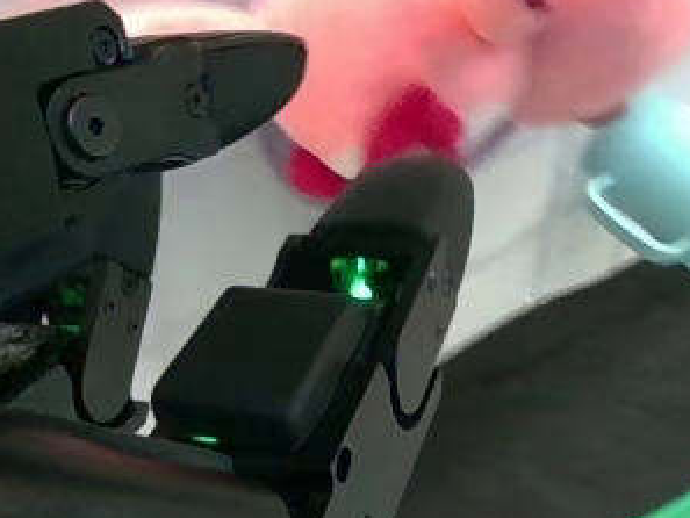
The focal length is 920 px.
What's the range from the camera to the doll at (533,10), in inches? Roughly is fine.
10in.

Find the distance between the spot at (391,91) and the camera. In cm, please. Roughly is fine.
28cm.

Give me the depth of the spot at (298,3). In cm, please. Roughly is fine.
29cm.

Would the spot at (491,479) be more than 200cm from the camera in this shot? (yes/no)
No.

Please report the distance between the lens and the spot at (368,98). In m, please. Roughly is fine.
0.28m.

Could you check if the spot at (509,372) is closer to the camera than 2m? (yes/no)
Yes.

